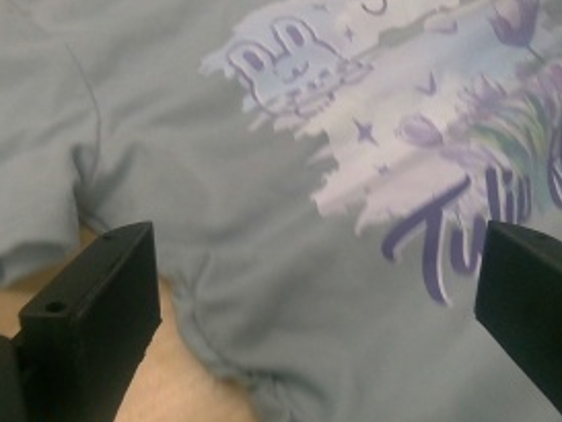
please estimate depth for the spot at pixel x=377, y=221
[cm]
20 centimetres
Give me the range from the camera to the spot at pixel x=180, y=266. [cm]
19 centimetres
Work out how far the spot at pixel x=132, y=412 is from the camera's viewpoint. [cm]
16 centimetres
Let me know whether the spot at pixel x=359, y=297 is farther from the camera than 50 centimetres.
no
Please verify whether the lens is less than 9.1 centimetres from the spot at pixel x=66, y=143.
no
